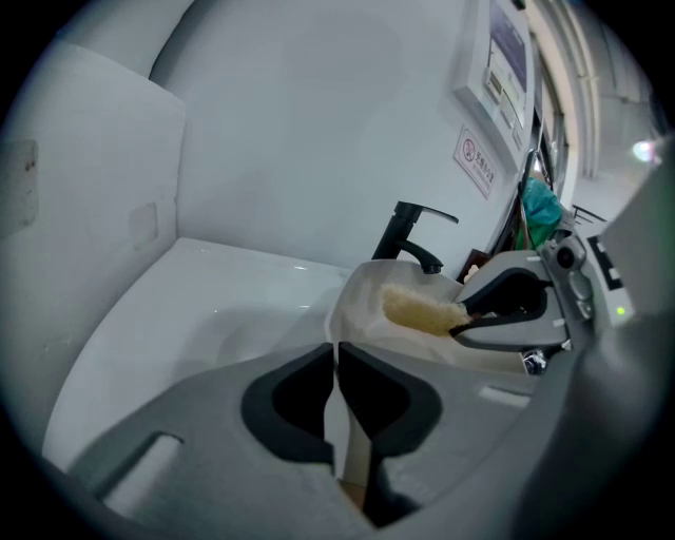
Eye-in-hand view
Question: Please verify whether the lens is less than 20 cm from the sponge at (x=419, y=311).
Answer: Yes

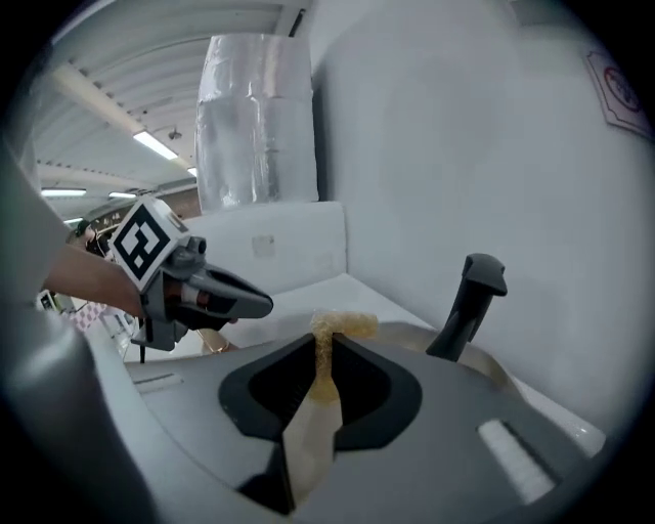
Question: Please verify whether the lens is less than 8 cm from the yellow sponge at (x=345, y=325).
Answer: No

